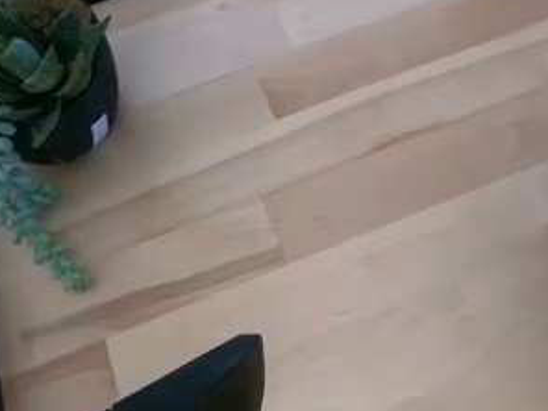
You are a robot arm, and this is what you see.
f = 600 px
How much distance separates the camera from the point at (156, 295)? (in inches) 13.6 in or so.
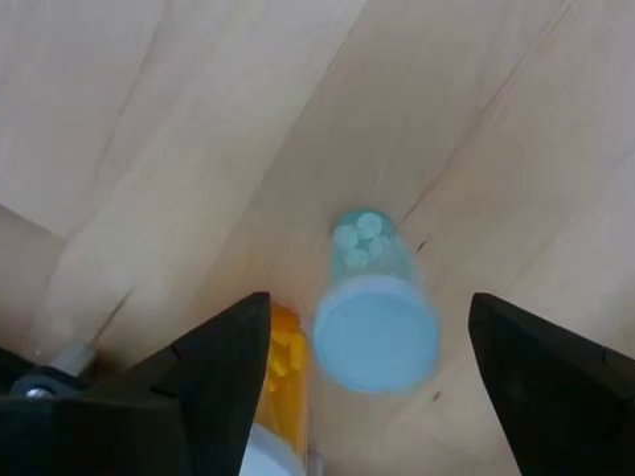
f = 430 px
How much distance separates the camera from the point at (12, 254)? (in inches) 6.1 in or so.
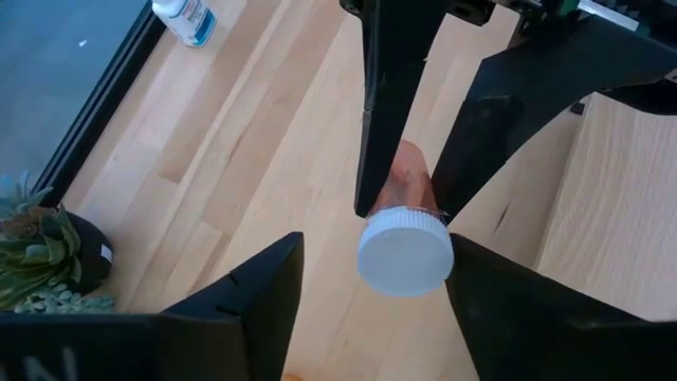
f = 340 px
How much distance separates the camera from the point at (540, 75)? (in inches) 3.8 in or so.
